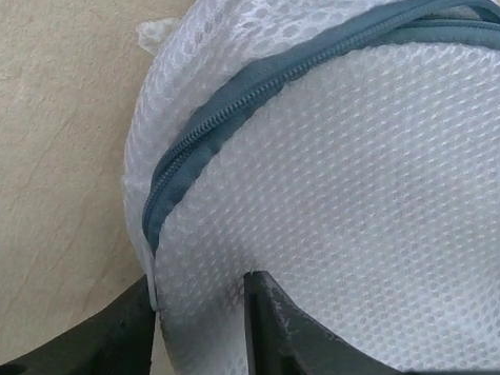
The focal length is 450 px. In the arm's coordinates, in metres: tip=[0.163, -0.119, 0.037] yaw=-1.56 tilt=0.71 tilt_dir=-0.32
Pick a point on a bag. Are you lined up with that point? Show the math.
Bag: pixel (362, 157)
Spot straight below the gripper: (207, 281)
Error right in the picture: about 0.040 m
Error up in the picture: about 0.041 m
Picture right, in the arm's axes = (cos(yaw), sin(yaw)) = (cos(-1.56), sin(-1.56)) = (0.011, -1.000)
Picture up, in the arm's axes = (-sin(yaw), cos(yaw)) = (1.000, 0.011)
Move = error right * picture right + error up * picture up = 0.040 * (0.011, -1.000) + 0.041 * (1.000, 0.011) = (0.041, -0.040) m
New position = tip + move = (0.163, -0.119) + (0.041, -0.040) = (0.204, -0.159) m
Length of the move = sqrt(0.041^2 + (-0.040)^2) = 0.057 m
Lined up (within 0.02 m)? 0.057 >= 0.02, so no
